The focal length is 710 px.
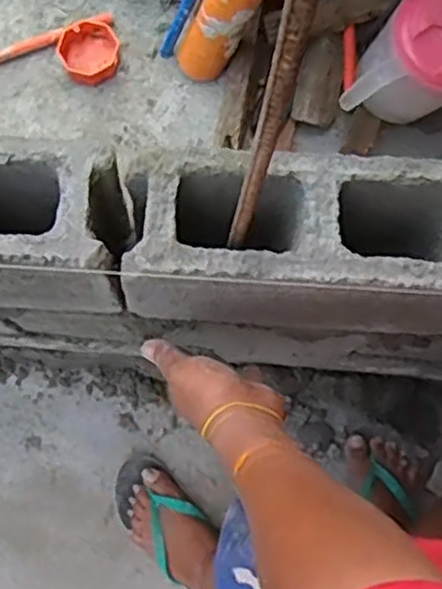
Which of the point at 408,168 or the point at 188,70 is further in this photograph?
the point at 188,70

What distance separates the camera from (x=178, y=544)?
1.106 metres

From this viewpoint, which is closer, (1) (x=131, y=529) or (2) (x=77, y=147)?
(2) (x=77, y=147)

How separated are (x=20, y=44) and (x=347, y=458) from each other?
35.79 inches

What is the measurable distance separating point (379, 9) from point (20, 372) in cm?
85.9

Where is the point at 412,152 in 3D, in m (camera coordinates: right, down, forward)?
(0.333, -0.251, 1.270)

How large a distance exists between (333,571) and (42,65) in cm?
110.2

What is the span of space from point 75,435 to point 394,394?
505 millimetres

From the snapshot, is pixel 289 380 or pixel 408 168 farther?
pixel 289 380

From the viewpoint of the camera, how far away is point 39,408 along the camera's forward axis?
1.161m

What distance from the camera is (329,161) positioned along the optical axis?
51.5cm

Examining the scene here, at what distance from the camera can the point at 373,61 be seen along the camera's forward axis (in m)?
1.105

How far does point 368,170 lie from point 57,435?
2.648ft

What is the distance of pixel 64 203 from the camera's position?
49.9 cm

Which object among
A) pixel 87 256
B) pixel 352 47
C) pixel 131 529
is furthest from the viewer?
pixel 352 47

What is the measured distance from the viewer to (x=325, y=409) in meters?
1.191

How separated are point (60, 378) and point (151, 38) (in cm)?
64.6

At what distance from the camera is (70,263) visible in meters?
0.490

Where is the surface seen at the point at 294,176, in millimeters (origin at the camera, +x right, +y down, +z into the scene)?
(53, -85, 517)

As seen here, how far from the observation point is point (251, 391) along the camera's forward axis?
0.562 metres

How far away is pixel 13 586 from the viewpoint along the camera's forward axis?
1117 millimetres

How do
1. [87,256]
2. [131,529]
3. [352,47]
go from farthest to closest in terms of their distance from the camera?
[352,47] > [131,529] > [87,256]

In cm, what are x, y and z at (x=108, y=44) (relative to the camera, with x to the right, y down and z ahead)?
(-20.7, -46.0, 126.9)
